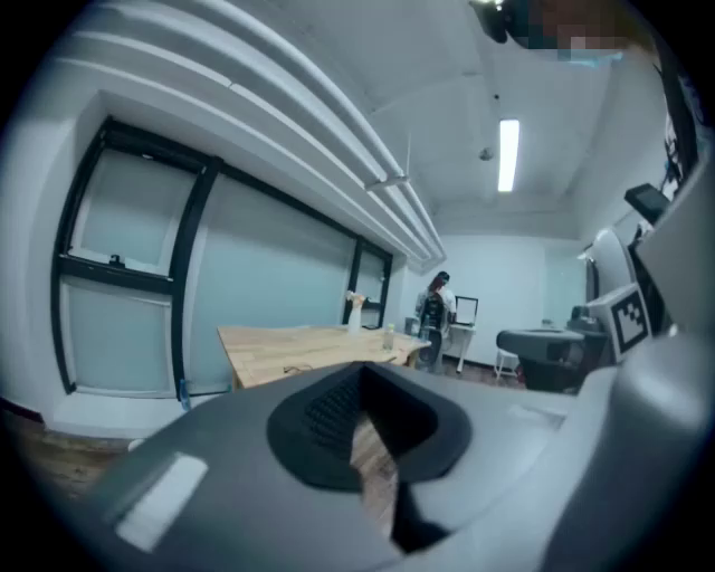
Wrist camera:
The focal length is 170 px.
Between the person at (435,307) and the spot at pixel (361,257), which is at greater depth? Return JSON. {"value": "spot at pixel (361,257)"}
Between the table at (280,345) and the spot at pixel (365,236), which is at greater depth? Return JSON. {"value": "spot at pixel (365,236)"}
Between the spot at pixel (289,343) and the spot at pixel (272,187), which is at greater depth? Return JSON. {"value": "spot at pixel (272,187)"}
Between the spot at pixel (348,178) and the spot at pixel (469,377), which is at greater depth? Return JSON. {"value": "spot at pixel (469,377)"}
